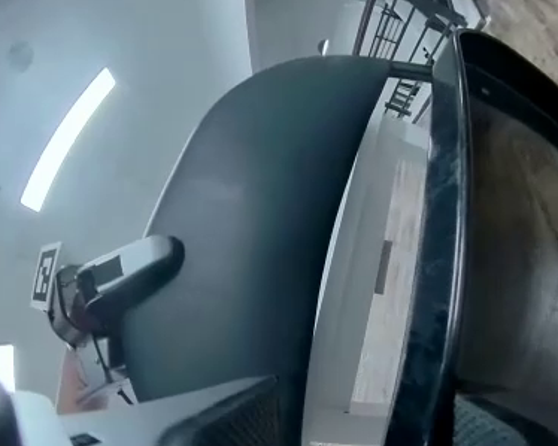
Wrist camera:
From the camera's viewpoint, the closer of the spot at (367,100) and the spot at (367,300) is the spot at (367,100).
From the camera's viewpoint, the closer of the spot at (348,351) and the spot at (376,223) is the spot at (348,351).
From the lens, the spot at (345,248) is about 29.6 cm away.
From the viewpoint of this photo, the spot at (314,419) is 24.3 cm away.
